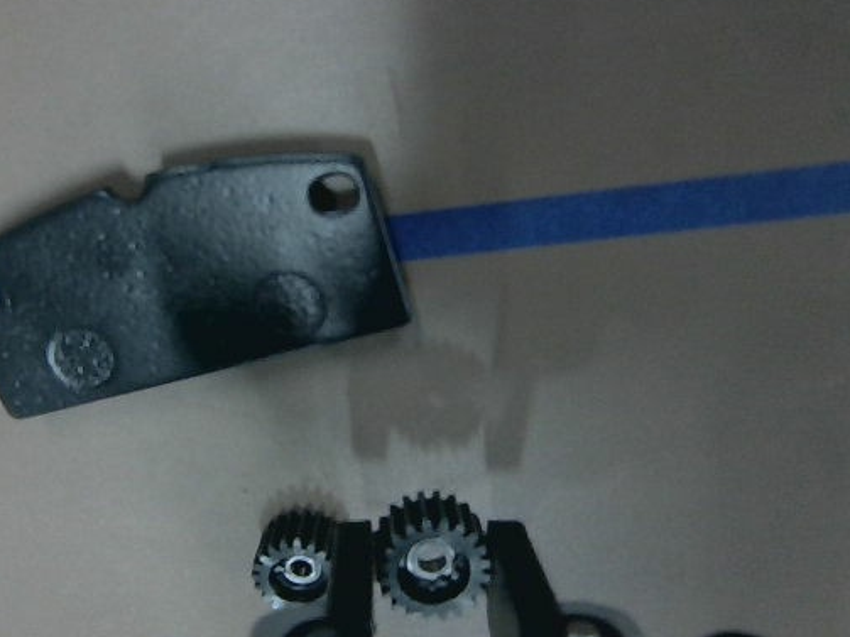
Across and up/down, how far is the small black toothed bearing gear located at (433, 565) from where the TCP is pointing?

0.0 cm right and 0.4 cm up should do it.

